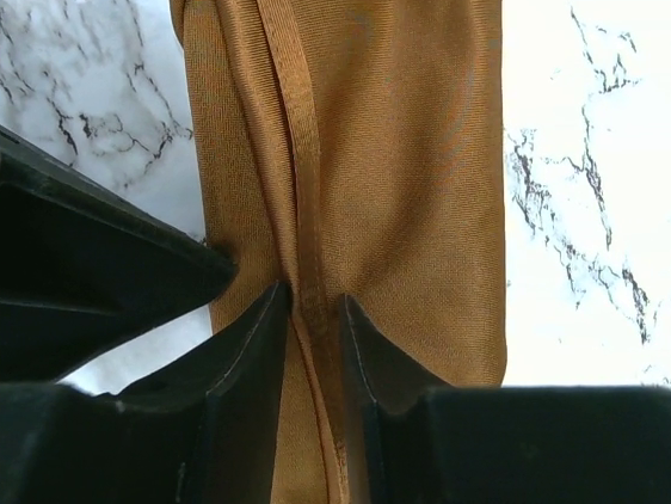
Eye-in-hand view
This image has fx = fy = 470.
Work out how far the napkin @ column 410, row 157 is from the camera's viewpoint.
5.7 in
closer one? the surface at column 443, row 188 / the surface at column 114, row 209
the surface at column 114, row 209
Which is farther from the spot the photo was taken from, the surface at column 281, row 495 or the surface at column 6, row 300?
the surface at column 281, row 495
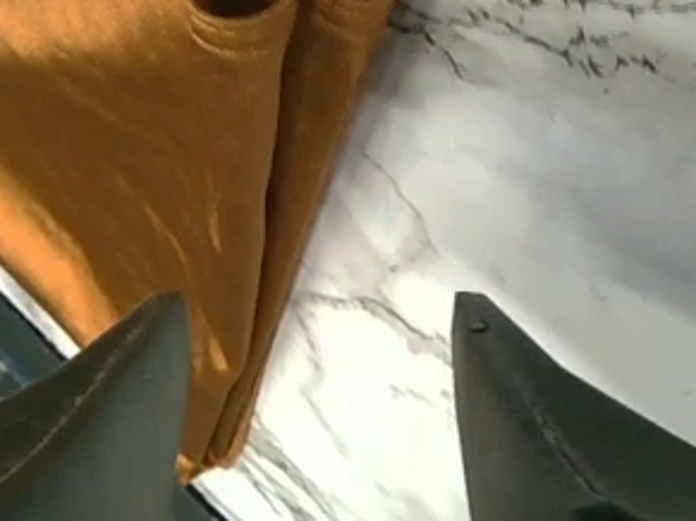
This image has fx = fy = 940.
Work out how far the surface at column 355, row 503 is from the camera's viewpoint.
11.1 in
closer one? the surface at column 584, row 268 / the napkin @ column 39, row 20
the surface at column 584, row 268
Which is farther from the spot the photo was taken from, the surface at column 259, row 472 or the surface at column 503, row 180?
the surface at column 259, row 472
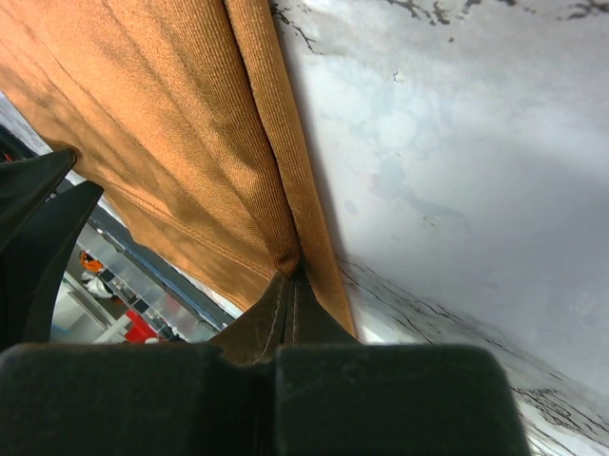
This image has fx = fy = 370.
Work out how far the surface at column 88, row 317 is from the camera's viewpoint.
81.7 in
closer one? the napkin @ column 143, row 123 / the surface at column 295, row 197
the surface at column 295, row 197
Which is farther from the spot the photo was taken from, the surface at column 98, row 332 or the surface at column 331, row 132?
the surface at column 98, row 332
